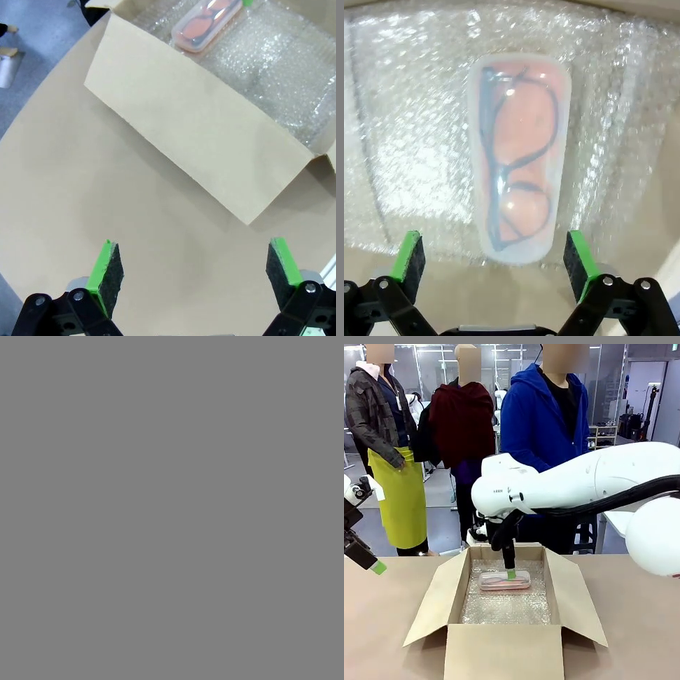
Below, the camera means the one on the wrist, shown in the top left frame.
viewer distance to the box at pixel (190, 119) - 33.6 centimeters
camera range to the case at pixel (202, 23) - 39.8 centimeters
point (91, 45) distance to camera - 46.4 centimeters
